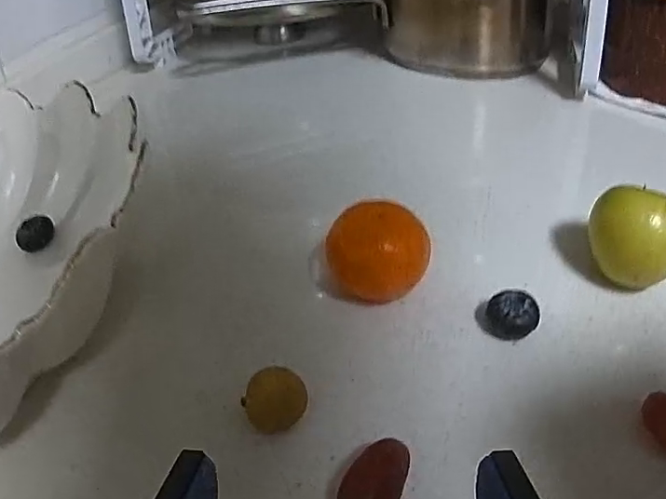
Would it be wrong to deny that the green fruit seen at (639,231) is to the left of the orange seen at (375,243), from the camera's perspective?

No.

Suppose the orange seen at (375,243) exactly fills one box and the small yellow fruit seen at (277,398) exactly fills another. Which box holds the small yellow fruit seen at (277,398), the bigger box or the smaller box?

The smaller box.

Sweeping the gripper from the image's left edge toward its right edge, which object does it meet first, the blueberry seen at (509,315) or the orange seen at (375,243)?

The orange.

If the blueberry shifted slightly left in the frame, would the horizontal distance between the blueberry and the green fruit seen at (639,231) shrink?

No.

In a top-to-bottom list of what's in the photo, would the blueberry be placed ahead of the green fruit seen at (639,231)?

No.

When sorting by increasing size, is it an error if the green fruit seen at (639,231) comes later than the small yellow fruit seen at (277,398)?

No.

